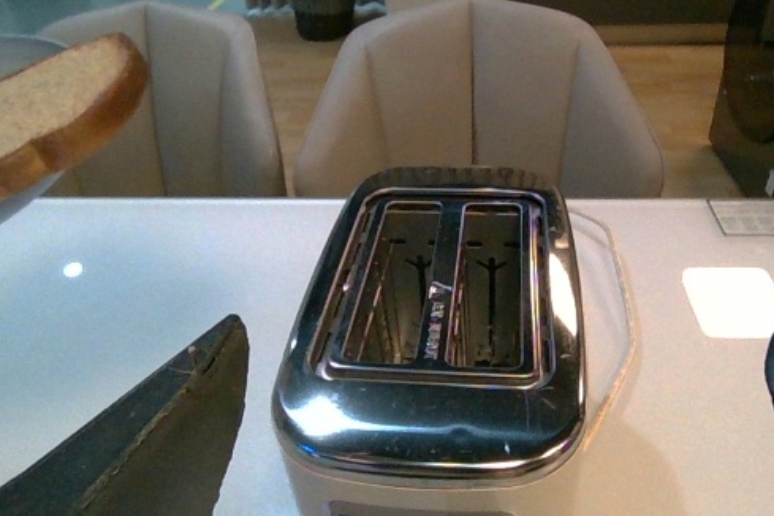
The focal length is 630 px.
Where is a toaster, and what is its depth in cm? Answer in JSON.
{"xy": [428, 399], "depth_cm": 28.5}
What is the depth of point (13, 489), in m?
0.064
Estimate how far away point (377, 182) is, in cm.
44.8
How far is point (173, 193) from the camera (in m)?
1.008
